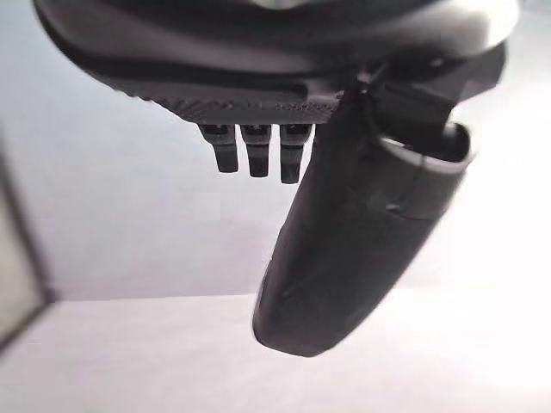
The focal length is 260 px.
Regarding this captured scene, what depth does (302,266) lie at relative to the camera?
6.8 centimetres

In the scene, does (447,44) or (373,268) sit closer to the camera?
(447,44)

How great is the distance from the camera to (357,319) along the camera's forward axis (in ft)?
0.240

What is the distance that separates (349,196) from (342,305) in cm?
3.3

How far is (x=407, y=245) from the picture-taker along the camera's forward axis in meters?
0.057

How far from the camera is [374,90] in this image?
0.153 ft

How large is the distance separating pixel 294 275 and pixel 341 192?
0.093 feet

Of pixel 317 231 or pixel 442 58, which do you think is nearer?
pixel 442 58

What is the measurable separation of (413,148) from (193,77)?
46mm

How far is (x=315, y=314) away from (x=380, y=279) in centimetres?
2.3

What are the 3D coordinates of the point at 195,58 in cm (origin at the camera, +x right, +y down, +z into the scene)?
(-1.5, -2.9, 4.8)

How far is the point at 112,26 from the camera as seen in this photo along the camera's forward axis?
4.6cm

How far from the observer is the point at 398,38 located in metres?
0.040

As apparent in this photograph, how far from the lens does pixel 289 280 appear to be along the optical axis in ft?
0.238

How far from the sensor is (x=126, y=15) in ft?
0.143

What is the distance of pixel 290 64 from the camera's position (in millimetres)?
46

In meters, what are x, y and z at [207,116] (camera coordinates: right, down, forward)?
(-0.021, -0.030, 0.078)

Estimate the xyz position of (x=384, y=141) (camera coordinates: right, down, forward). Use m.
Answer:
(0.020, -0.014, 0.048)

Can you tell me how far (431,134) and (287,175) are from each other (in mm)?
116

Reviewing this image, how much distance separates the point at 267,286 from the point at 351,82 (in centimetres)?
6.3
